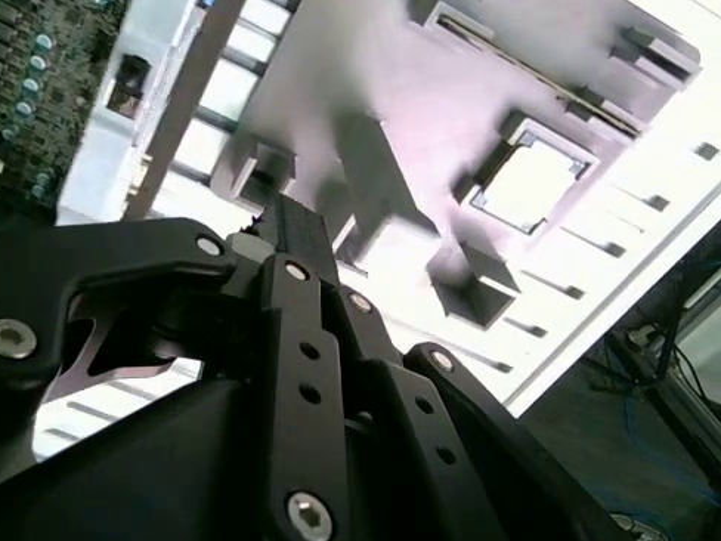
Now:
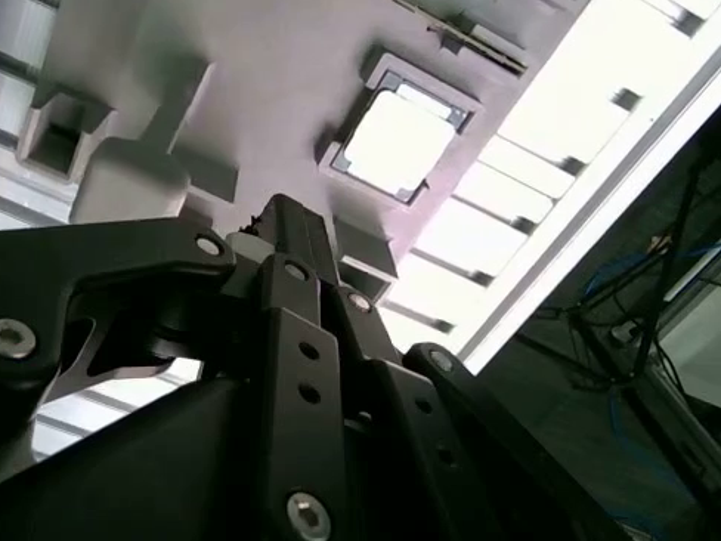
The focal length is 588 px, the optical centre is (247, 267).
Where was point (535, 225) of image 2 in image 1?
[624, 250]
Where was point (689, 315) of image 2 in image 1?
[705, 321]
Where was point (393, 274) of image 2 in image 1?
[518, 290]
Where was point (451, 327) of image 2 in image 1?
[544, 333]
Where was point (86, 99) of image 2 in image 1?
[274, 147]
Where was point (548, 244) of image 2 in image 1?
[634, 265]
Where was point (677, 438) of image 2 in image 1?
[699, 435]
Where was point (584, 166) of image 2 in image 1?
[668, 203]
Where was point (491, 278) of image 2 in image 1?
[582, 293]
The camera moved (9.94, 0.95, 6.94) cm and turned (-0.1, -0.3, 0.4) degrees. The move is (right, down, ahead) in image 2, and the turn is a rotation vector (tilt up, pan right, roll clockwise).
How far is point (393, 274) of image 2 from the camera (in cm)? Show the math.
Match in image 1: (518, 290)
Lens distortion: small
Without the rotation = (518, 290) rotated by (0.1, 0.3, -0.4) degrees = (522, 287)
Shift in x = 522 − 393 = 129 px
Pixels from centre = 522 − 247 = 275 px
Depth = (focal length × move right − pixels from centre × move ahead) ÷ shift = (588 × 9.94 − 275 × 6.94) ÷ 129 = (5844.72 − 1908.5) ÷ 129 = 3936.22 ÷ 129 = 30.5 cm
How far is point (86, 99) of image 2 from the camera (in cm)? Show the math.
Match in image 1: (274, 147)
Lens distortion: small
Without the rotation = (274, 147) rotated by (0.1, 0.3, -0.4) degrees = (276, 146)
Shift in x = 276 − 86 = 190 px
Pixels from centre = 276 − 247 = 29 px
Depth = (focal length × move right − pixels from centre × move ahead) ÷ shift = (588 × 9.94 − 29 × 6.94) ÷ 190 = (5844.72 − 201.26) ÷ 190 = 5643.46 ÷ 190 = 29.7 cm
